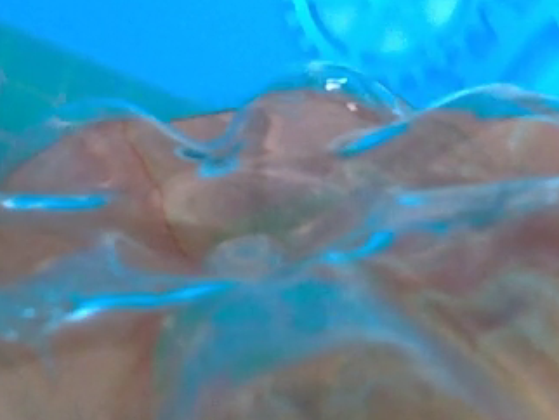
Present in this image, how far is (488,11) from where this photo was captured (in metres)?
0.396

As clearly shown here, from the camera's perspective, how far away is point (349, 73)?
0.412 meters

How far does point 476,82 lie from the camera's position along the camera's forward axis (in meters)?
0.414

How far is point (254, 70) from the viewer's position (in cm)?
41.1

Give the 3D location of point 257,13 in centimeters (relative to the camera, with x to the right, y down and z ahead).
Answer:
(-1.2, -11.6, 39.7)

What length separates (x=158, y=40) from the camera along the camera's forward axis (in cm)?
40.3

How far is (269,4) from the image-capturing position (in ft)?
1.297

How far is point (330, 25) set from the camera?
1.312ft

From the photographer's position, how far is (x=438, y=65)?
409 millimetres

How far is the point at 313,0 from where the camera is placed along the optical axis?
0.394 meters
